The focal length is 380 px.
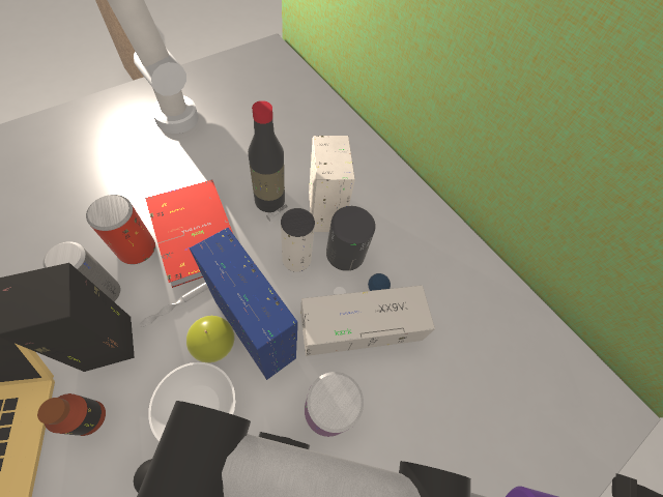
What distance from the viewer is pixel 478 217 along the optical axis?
776 mm

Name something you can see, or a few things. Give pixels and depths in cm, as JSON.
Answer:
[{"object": "box", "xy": [248, 301], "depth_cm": 45.3}, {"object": "can", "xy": [334, 404], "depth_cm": 48.5}, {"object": "bottle", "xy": [266, 161], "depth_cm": 62.1}]

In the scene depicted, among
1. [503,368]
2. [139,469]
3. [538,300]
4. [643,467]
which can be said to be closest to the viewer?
[139,469]

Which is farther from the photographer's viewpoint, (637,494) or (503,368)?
(503,368)

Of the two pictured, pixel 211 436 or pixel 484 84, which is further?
pixel 484 84

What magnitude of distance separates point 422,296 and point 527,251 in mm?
252

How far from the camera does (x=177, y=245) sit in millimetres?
668

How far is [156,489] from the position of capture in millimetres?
235

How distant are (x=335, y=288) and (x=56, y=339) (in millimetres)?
407

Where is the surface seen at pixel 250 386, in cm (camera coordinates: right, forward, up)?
(-12.6, 58.9, -21.5)

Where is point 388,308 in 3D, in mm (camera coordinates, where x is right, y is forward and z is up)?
(91, 601, -94)

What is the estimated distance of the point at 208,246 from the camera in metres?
0.48

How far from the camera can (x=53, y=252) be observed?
523 mm

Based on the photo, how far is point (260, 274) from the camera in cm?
47.1

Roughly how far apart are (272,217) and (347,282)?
0.19m

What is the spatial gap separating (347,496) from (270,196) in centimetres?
52.7

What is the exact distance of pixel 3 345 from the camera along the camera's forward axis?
497 mm

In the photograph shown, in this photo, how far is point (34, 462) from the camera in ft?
1.67
